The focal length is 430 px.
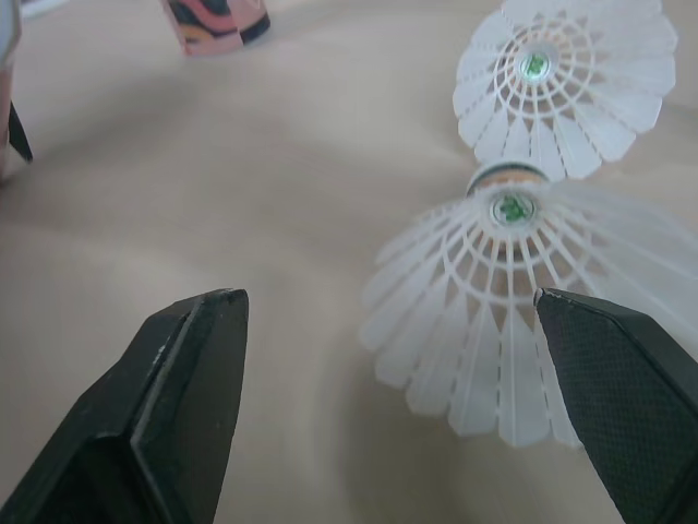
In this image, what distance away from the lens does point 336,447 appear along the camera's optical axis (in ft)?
0.346

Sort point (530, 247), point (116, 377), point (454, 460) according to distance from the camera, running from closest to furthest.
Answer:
1. point (116, 377)
2. point (454, 460)
3. point (530, 247)

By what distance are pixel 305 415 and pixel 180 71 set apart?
11.27 inches

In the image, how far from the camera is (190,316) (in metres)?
0.074

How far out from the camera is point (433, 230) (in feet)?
0.474

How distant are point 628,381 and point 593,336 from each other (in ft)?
0.037

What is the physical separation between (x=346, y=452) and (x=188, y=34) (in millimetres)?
309

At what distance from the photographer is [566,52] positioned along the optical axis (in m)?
0.152

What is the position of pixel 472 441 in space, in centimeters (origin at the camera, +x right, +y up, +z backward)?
(2.8, -4.1, -9.9)

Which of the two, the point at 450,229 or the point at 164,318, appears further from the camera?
the point at 450,229

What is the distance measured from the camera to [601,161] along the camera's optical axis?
15.3 cm

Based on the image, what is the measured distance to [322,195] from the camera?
0.172m

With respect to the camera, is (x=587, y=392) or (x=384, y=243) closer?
(x=587, y=392)

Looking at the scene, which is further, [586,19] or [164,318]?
[586,19]

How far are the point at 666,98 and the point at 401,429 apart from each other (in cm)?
17.2

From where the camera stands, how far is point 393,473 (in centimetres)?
9.9

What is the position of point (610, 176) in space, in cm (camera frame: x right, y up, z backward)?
(9.1, 3.1, -15.0)

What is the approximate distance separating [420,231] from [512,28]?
82 mm

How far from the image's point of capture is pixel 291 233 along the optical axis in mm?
161

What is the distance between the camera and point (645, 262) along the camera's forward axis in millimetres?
116

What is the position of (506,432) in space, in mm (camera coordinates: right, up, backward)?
(36, -39, -98)

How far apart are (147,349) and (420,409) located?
6.8 cm

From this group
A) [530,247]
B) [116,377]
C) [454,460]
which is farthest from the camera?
[530,247]
